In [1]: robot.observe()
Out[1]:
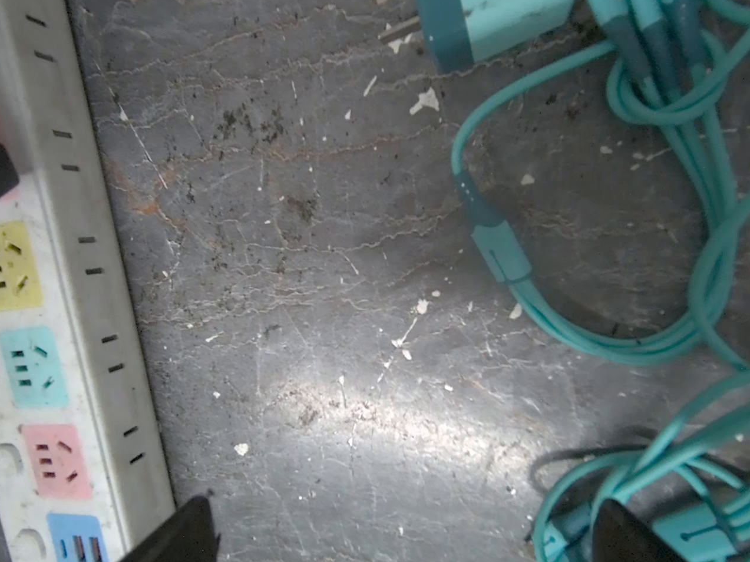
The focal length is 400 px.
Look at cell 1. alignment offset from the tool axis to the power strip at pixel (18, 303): 17 cm to the left; 0 cm up
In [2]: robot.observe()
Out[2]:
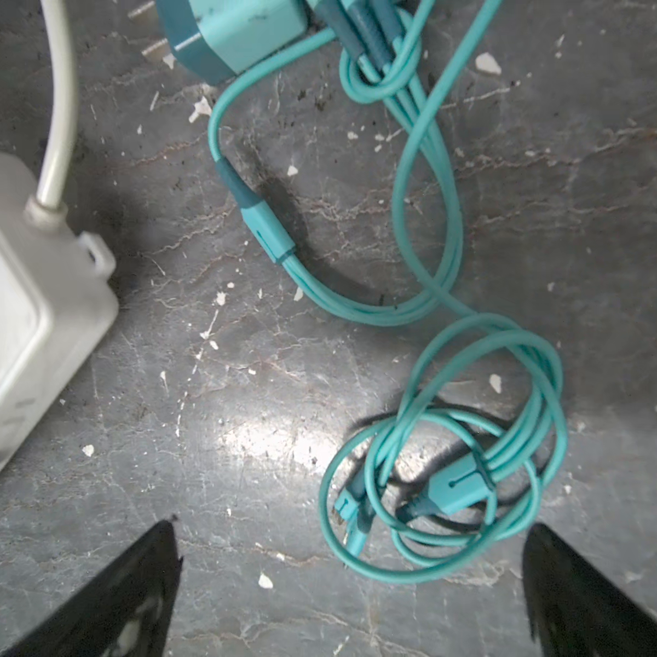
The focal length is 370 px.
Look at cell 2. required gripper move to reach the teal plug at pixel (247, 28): 3 cm to the left; 11 cm up; 8 cm forward
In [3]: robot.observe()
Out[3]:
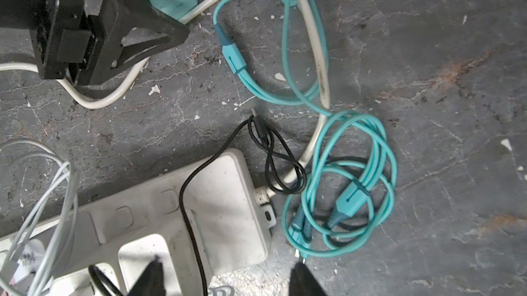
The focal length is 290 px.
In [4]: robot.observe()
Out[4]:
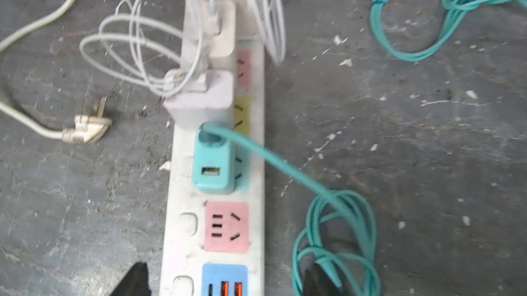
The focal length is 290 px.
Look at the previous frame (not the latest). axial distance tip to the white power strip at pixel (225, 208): 10 cm
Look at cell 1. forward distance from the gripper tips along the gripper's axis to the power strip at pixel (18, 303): 9 cm
